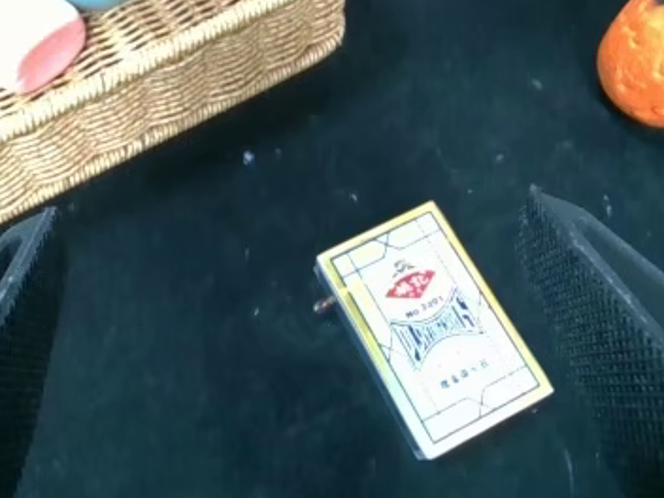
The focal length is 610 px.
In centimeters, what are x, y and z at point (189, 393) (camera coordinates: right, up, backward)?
(-6.4, -6.4, -26.6)

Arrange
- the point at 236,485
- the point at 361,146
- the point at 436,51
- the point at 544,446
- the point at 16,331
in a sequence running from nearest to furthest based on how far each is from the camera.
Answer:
the point at 16,331 < the point at 236,485 < the point at 544,446 < the point at 361,146 < the point at 436,51

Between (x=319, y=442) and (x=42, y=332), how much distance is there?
188mm

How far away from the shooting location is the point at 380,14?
0.344 meters

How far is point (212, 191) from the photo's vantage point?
0.298 meters

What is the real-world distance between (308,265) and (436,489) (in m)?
0.112

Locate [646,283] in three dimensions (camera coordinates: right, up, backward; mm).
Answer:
(50, -6, -106)

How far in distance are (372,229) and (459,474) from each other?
115 millimetres

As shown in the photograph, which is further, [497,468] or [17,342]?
[497,468]

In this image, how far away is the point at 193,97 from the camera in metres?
0.288

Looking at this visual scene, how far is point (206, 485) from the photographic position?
0.255 meters

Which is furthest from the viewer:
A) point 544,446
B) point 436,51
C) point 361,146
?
point 436,51

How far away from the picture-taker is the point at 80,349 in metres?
0.265

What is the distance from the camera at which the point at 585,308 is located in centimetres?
11.3

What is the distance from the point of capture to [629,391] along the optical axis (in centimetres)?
10.4

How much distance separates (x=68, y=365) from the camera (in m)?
0.262

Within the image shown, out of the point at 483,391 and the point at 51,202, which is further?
the point at 51,202

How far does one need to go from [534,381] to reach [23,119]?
0.235m

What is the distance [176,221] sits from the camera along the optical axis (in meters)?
0.291

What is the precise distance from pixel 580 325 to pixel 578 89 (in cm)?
26.0

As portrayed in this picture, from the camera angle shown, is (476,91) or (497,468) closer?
(497,468)

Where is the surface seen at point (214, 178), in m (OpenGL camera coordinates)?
(-0.060, 0.035, -0.301)

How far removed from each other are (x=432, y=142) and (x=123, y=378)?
0.191 meters
